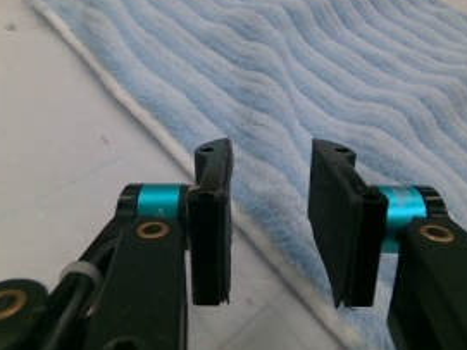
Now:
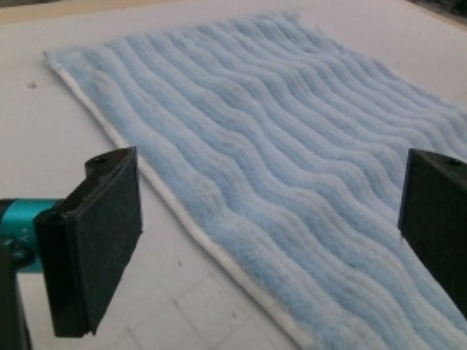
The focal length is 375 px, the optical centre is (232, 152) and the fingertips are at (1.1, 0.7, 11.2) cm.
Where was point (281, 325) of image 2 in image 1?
[321, 318]
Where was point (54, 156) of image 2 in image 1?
[38, 111]
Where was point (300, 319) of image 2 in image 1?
[345, 313]
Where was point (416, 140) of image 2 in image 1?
out of view
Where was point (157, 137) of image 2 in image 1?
[163, 85]
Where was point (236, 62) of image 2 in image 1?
out of view
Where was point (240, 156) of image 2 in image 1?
[262, 101]
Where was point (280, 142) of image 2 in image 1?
[304, 84]
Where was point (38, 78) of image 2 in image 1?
[19, 19]
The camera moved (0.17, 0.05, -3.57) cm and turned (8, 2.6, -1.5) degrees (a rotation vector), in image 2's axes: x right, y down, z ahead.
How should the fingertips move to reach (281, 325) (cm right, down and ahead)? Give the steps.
In image 1: (321, 318)
Lens distortion: small
Without the rotation = (321, 318) rotated by (-8, -2.6, 1.5) degrees = (304, 385)
Parallax in y = 385 − 325 = 60 px
Pixels from centre = 385 − 152 = 233 px
Depth = (focal length × move down − pixels from centre × move ahead) ÷ parallax = (375 × 0.05 − 233 × (-3.57)) ÷ 60 = (18.75 − (-831.81)) ÷ 60 = 850.56 ÷ 60 = 14.2 cm
Right of the camera = (x − centre x) × depth ÷ focal length = (281 − 232) × 14.2 ÷ 375 = 1.9 cm
Down from the camera = (y − centre y) × depth ÷ focal length = (325 − 152) × 14.2 ÷ 375 = 6.6 cm
Offset = (right, down, depth) − fingertips = (1.9, 6.6, 14.2) − (1.1, 0.7, 11.2) = (0.8, 5.9, 3.0) cm
Between the fingers? no
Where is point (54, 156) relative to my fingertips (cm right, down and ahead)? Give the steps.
In image 1: (38, 111)
Lens distortion: small
Without the rotation = (38, 111) rotated by (-8, -2.6, 1.5) degrees = (18, 158)
Parallax in x = 18 − 54 = -36 px
Pixels from centre = 18 − 232 = -214 px
Depth = (focal length × move right − pixels from centre × move ahead) ÷ parallax = (375 × 0.17 − (-214) × (-3.57)) ÷ (-36) = (63.75 − 763.98) ÷ (-36) = -700.23 ÷ (-36) = 19.5 cm
Right of the camera = (x − centre x) × depth ÷ focal length = (54 − 232) × 19.5 ÷ 375 = -9.3 cm
Down from the camera = (y − centre y) × depth ÷ focal length = (156 − 152) × 19.5 ÷ 375 = 0.2 cm
Offset = (right, down, depth) − fingertips = (-9.3, 0.2, 19.5) − (1.1, 0.7, 11.2) = (-10.4, -0.5, 8.3) cm
Between the fingers? no
